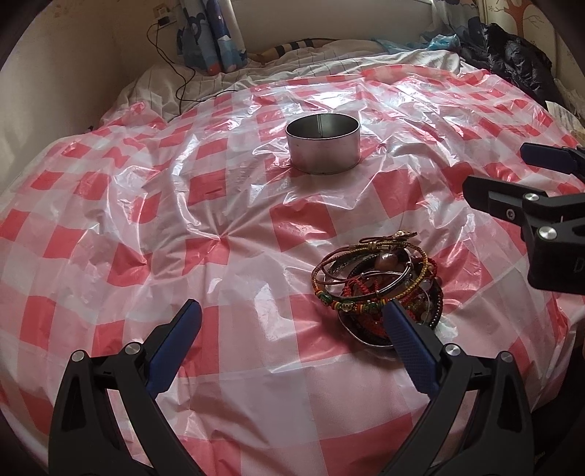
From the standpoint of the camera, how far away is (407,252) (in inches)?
6.13

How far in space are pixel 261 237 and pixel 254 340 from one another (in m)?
0.108

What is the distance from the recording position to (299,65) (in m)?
0.657

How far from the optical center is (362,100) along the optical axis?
0.399m

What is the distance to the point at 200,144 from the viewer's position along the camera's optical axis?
368 mm

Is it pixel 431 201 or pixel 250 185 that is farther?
pixel 250 185

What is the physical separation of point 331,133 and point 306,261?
21.7cm

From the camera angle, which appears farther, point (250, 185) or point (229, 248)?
point (250, 185)

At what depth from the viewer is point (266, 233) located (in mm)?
226

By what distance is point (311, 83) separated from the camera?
1.752 feet

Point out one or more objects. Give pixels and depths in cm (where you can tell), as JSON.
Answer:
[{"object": "round metal tin", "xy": [322, 142], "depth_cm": 23.7}, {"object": "charger cable", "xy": [176, 71]}]

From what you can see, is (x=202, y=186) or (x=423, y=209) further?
(x=202, y=186)

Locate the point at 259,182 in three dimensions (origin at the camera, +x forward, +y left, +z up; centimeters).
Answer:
(27.8, 3.9, 7.1)

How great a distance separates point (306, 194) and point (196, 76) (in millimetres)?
801

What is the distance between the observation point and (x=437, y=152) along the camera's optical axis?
9.57 inches

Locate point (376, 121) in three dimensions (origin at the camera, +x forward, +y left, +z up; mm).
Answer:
(333, -149, 203)

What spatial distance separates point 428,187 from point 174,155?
1.335 feet

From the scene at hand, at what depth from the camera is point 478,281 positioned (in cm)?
13.2
